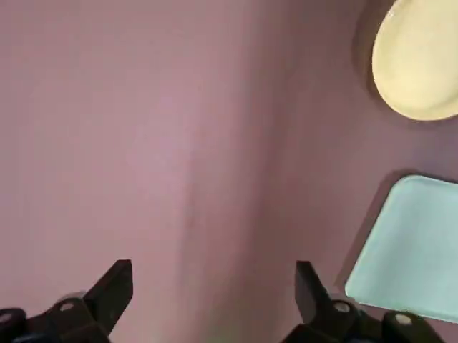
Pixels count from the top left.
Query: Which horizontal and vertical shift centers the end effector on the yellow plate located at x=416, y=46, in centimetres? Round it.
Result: right 26 cm / up 20 cm
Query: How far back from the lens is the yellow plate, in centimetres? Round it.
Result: ~38 cm
